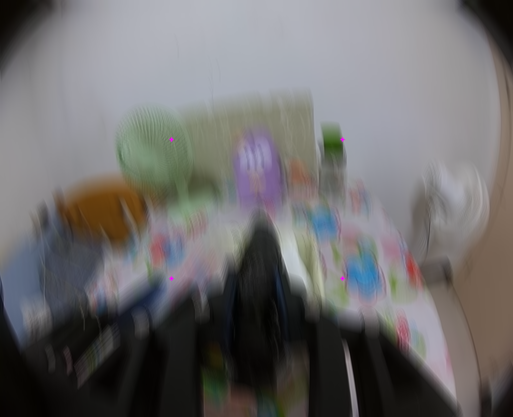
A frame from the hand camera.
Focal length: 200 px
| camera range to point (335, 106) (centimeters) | 49.0 |
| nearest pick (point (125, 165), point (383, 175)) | point (125, 165) |
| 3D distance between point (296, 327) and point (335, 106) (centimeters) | 61.2 |
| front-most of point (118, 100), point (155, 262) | point (155, 262) |
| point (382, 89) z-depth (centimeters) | 42.2 |
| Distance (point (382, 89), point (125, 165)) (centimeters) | 78.7 |
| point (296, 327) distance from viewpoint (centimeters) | 6.9 |
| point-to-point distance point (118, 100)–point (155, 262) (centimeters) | 61.2 |
